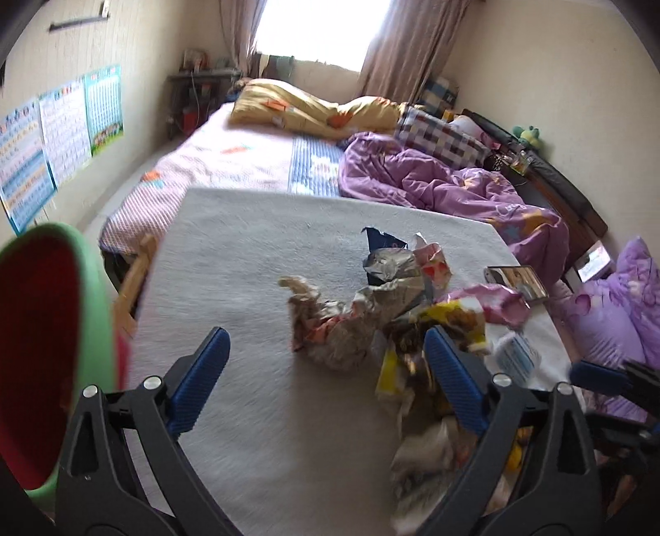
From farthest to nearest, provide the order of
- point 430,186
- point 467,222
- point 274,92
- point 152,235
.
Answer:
point 274,92, point 430,186, point 152,235, point 467,222

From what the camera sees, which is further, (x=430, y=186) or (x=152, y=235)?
(x=430, y=186)

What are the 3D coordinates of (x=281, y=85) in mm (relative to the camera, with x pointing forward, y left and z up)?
(1421, 326, 1178)

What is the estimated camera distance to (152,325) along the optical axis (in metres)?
0.148

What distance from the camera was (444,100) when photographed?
7.101ft

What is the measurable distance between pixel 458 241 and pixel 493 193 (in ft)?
3.240

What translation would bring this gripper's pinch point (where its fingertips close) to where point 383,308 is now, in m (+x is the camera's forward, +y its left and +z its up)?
(0.028, -0.035, 0.002)

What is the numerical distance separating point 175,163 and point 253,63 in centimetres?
188.6

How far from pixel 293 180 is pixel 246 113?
73.2 centimetres

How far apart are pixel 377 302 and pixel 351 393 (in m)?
0.067

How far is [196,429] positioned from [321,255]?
0.183 m

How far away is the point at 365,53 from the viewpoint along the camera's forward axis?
77.23 inches

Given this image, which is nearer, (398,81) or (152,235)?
(152,235)

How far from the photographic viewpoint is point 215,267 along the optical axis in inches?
7.84

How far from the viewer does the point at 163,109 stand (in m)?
1.750

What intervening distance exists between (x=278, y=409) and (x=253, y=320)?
0.068 m

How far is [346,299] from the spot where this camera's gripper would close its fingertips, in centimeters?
8.3

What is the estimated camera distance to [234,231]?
23.4 centimetres

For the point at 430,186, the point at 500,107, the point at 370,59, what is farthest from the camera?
the point at 370,59

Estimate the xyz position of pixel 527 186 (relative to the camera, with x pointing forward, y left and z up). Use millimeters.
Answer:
(1226, -1281, 465)

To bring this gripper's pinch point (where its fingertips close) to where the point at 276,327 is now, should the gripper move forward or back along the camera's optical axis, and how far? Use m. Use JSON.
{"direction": "forward", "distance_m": 0.048}

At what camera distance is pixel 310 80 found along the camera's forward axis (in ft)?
7.096

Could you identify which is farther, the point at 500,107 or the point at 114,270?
the point at 500,107

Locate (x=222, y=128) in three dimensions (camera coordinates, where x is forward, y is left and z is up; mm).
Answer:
(1239, 613, 745)

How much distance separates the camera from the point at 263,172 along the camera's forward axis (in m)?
0.979

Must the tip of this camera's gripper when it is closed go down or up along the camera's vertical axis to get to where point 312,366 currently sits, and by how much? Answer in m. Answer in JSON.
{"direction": "down", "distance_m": 0.040}

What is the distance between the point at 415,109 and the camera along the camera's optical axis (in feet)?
4.663
